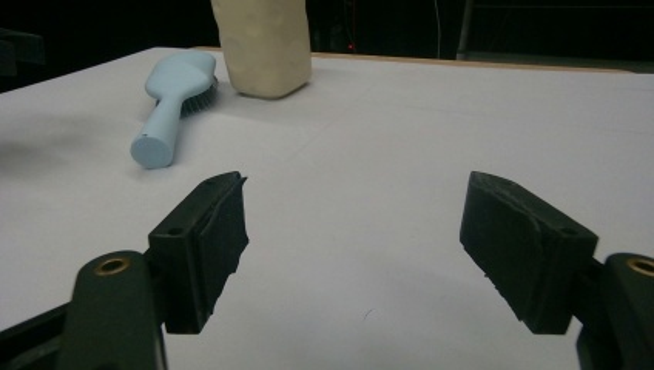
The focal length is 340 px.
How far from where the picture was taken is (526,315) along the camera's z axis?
0.078 metres

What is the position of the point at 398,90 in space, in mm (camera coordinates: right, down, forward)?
(81, -106, 375)

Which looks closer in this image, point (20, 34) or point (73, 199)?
point (73, 199)

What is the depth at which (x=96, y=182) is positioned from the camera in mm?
259

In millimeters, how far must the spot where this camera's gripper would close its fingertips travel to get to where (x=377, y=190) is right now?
114

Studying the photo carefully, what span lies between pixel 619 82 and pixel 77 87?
0.683m

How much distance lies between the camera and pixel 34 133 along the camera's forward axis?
351 mm

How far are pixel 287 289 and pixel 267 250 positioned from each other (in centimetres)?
3.0

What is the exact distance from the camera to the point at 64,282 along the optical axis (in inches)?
6.93

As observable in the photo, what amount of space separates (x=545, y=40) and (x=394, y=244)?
171.5 cm

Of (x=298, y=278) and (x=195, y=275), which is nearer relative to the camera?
(x=195, y=275)

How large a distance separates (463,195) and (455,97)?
0.171m

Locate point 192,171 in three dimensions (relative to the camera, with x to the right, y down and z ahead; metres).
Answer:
(-0.105, -0.010, 0.261)

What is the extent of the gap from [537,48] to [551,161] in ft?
5.224

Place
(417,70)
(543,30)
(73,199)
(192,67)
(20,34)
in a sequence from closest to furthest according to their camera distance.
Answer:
1. (73,199)
2. (20,34)
3. (192,67)
4. (417,70)
5. (543,30)

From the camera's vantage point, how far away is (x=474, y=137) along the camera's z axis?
0.273 meters

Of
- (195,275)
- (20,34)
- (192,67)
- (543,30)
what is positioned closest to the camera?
(195,275)

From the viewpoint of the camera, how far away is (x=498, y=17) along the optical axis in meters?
1.507

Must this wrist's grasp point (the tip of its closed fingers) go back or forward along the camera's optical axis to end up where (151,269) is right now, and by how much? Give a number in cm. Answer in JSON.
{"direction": "back", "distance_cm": 4.5}

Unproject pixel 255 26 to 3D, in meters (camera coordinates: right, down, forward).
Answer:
(-0.070, -0.156, 0.330)

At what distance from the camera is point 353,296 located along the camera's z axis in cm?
15.6

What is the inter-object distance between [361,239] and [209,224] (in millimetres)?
123

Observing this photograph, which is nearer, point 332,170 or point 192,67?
point 332,170

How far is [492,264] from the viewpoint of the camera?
89 millimetres

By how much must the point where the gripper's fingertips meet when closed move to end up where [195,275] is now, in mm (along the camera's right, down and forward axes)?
(-36, 12, -43)

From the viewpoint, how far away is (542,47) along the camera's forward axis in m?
1.477

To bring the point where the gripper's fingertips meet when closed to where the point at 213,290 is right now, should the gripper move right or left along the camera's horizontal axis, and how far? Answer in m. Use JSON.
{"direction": "left", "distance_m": 0.035}
